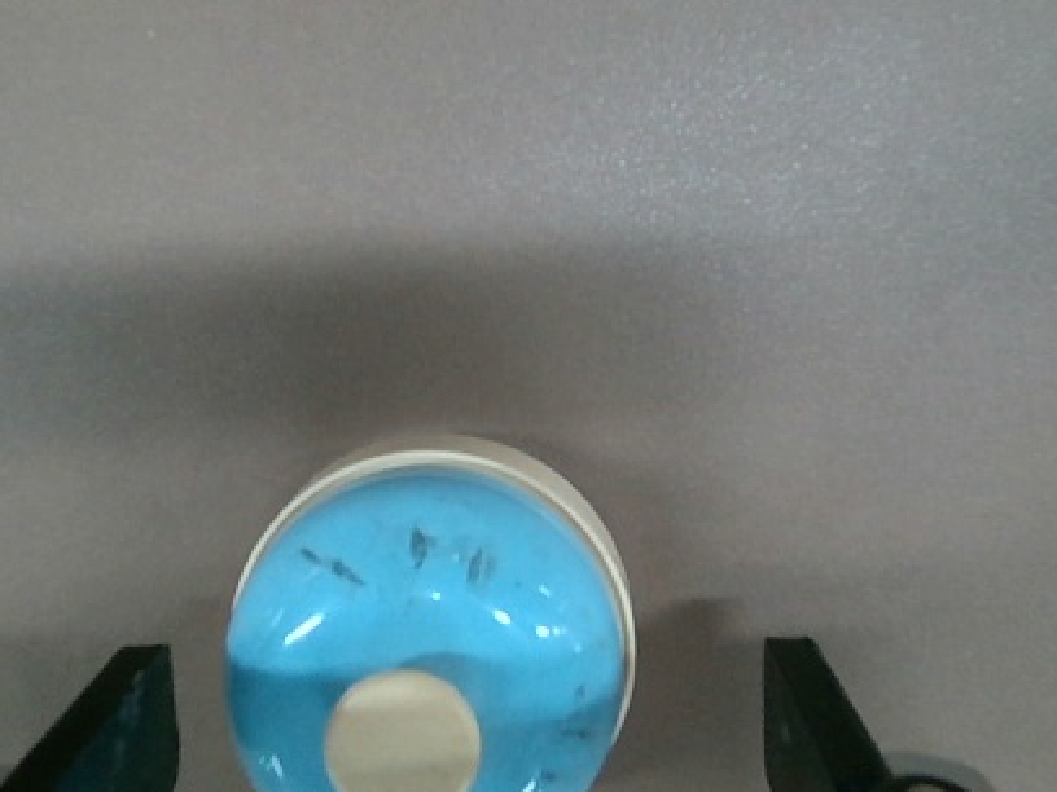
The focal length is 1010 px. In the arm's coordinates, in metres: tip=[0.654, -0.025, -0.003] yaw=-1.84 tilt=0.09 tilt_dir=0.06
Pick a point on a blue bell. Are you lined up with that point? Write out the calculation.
Blue bell: at (431, 689)
Going straight down, the gripper lands at: (468, 661)
Gap right in the image ≈ -0.001 m
Gap up in the image ≈ 0.013 m, ignoring height (the point only appears below the landing spot because of the viewpoint)
Image right, in the arm's axes = (cos(yaw), sin(yaw)) = (cos(-1.84), sin(-1.84)) = (-0.266, -0.964)
Image up, in the arm's axes = (-sin(yaw), cos(yaw)) = (0.964, -0.266)
Move = gap right × image right + gap up × image up = -0.001 × (-0.266, -0.964) + 0.013 × (0.964, -0.266) = (0.013, -0.002) m
Target = tip + move = (0.654, -0.025) + (0.013, -0.002) = (0.667, -0.027) m
Distance to move = √(0.013² + (-0.002)²) = 0.013 m
Lined up (within 0.02 m)? 0.013 < 0.02, so yes
